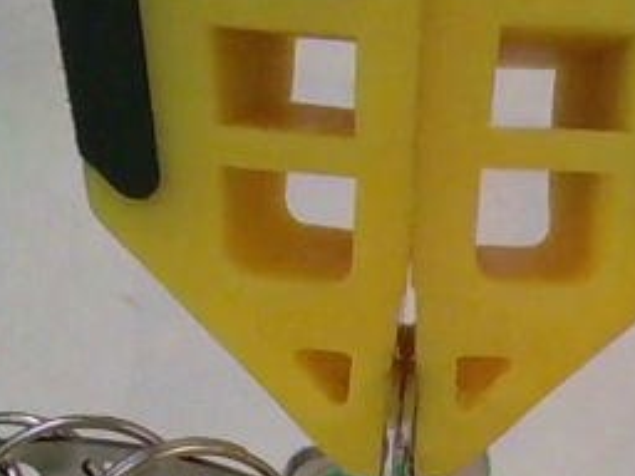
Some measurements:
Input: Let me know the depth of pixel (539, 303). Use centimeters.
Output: The camera is 8 centimeters from pixel (539, 303).
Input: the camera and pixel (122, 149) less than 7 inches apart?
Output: Yes.
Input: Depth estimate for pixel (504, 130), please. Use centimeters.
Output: Roughly 7 centimeters from the viewpoint.
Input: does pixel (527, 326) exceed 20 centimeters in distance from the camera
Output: No.
